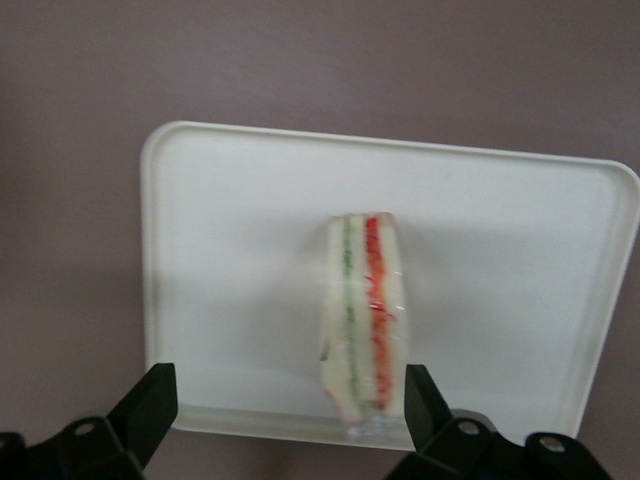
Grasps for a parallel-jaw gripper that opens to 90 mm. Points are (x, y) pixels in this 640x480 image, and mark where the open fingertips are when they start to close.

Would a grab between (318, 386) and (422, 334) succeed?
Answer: Yes

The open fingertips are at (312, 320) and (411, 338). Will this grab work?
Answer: Yes

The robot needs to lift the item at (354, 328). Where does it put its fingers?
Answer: [[308, 316], [417, 318]]

